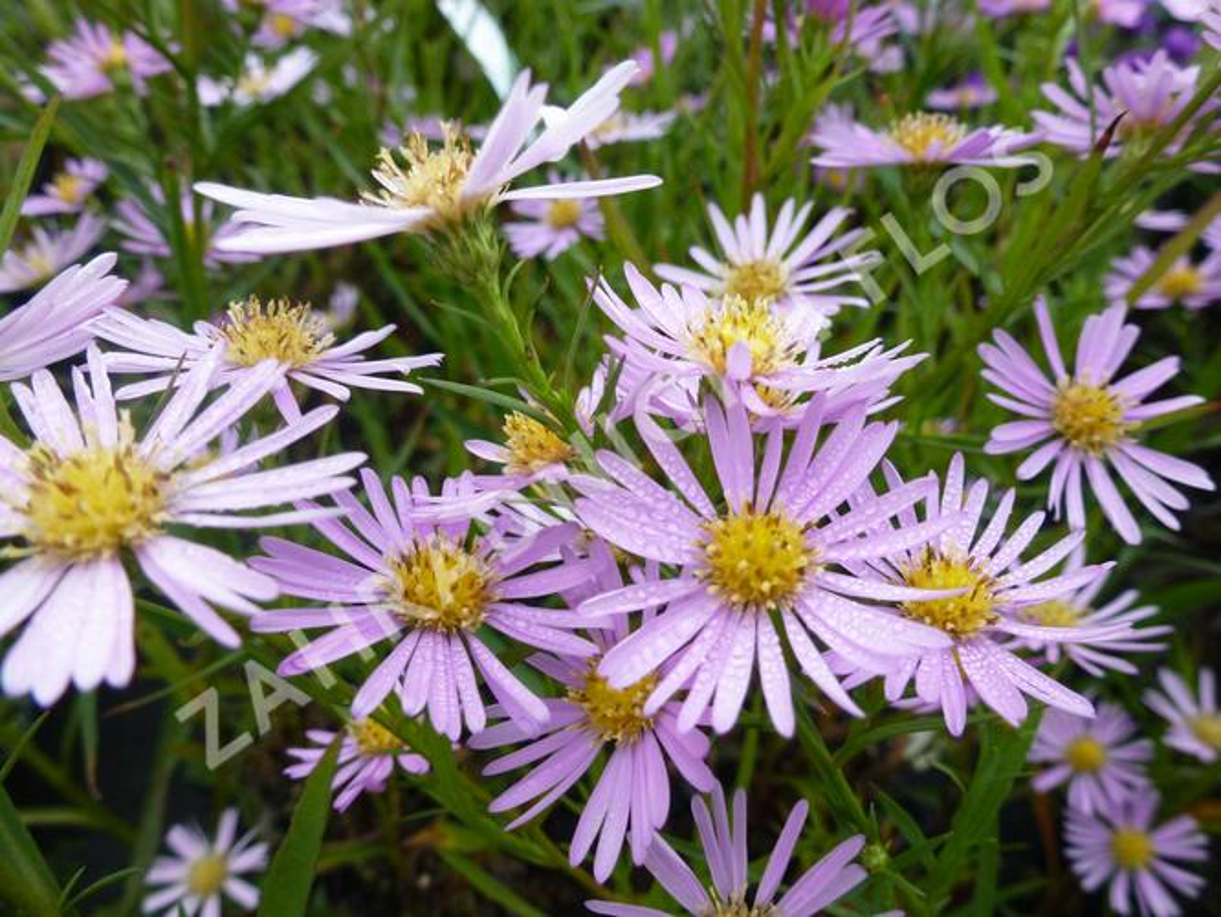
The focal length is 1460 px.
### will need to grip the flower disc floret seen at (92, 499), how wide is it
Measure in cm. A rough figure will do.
~1 cm.

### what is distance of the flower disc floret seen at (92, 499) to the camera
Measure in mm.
~115 mm.

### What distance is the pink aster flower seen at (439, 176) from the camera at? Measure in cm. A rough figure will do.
~13 cm.

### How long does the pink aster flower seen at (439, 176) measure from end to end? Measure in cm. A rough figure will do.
~4 cm.

